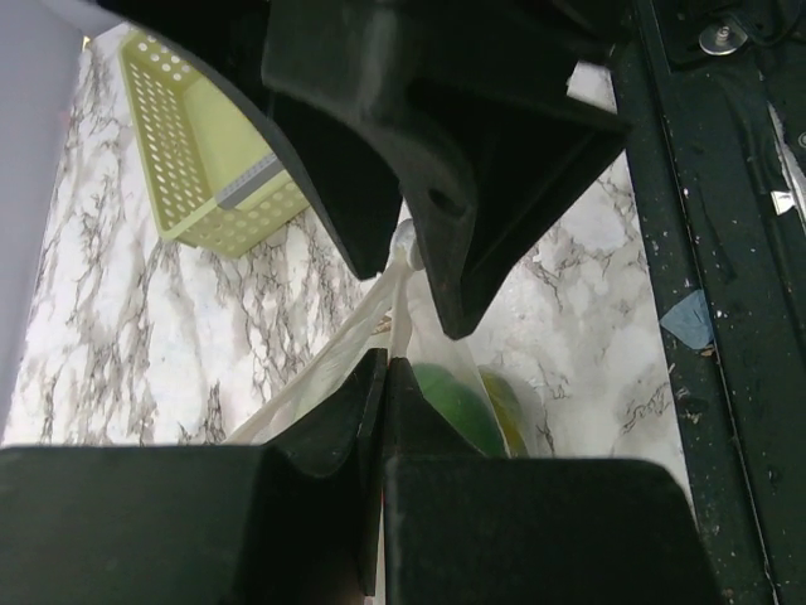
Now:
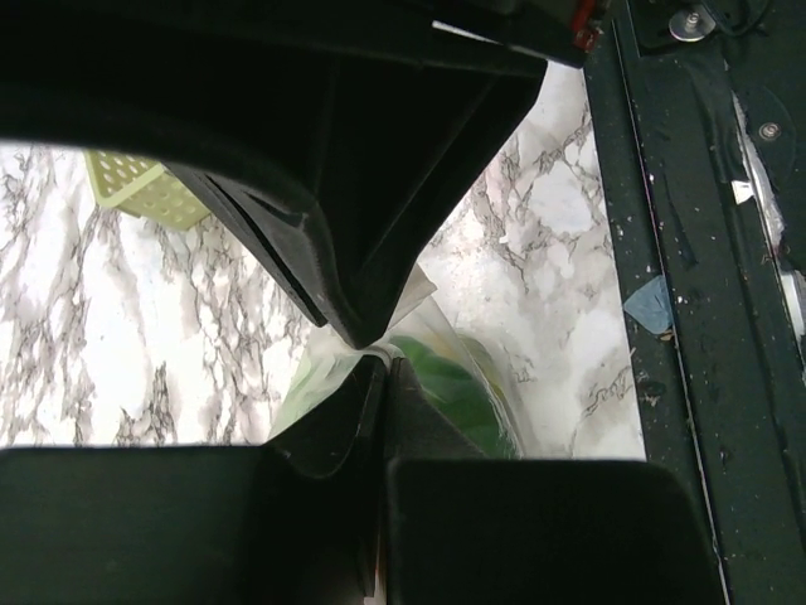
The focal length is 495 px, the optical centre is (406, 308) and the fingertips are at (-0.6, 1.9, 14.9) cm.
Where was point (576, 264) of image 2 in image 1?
[610, 280]
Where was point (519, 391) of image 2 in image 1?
[554, 408]
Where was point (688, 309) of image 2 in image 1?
[728, 323]
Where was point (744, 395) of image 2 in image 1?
[793, 411]
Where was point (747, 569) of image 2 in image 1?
[801, 595]
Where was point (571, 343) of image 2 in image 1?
[606, 359]
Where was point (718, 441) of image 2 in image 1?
[765, 460]
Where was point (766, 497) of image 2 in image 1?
out of view
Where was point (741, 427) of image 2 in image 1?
[789, 445]
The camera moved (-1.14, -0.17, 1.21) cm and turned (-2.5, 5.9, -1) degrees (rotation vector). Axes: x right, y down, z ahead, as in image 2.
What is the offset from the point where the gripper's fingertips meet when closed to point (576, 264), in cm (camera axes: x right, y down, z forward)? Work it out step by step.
In image 1: (610, 280)
Lens distortion: small
Without the rotation = (610, 280) rotated by (2.5, -5.9, 1) degrees = (554, 263)
Disparity in x = 554 − 576 = -22 px
Pixels from centre = 554 − 406 = 148 px
Depth = (focal length × move right − pixels from centre × move ahead) ÷ disparity = (495 × (-1.14) − 148 × 1.21) ÷ (-22) = (-564.3 − 179.08) ÷ (-22) = -743.38 ÷ (-22) = 33.8 cm
Right of the camera = (x − centre x) × depth ÷ focal length = (576 − 406) × 33.8 ÷ 495 = 11.6 cm
Down from the camera = (y − centre y) × depth ÷ focal length = (264 − 308) × 33.8 ÷ 495 = -3.0 cm
From the fingertips = (right, down, depth) − fingertips = (11.6, -3.0, 33.8) − (-0.6, 1.9, 14.9) = (12.2, -4.9, 18.9) cm
Between the fingers? no
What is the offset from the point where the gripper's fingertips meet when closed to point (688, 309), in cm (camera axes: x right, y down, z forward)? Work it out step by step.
In image 1: (728, 323)
Lens distortion: small
Without the rotation = (728, 323) rotated by (2.5, -5.9, 1) degrees = (660, 306)
Disparity in x = 660 − 688 = -28 px
Pixels from centre = 660 − 406 = 254 px
Depth = (focal length × move right − pixels from centre × move ahead) ÷ disparity = (495 × (-1.14) − 254 × 1.21) ÷ (-28) = (-564.3 − 307.34) ÷ (-28) = -871.64 ÷ (-28) = 31.1 cm
Right of the camera ≈ 17.9 cm
Down from the camera ≈ 0.1 cm
From the fingertips = (right, down, depth) − fingertips = (17.9, 0.1, 31.1) − (-0.6, 1.9, 14.9) = (18.5, -1.8, 16.2) cm
Between the fingers? no
